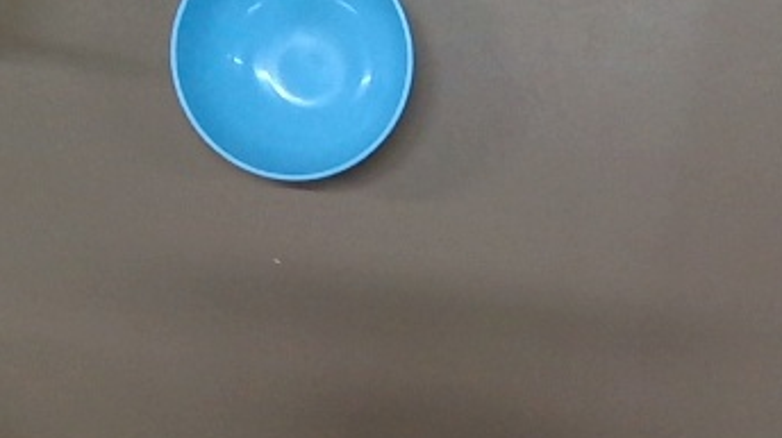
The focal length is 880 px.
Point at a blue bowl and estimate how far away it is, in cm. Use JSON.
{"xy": [289, 41], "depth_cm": 51.8}
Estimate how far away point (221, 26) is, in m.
0.50
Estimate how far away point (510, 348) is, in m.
0.56
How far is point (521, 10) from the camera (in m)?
0.53
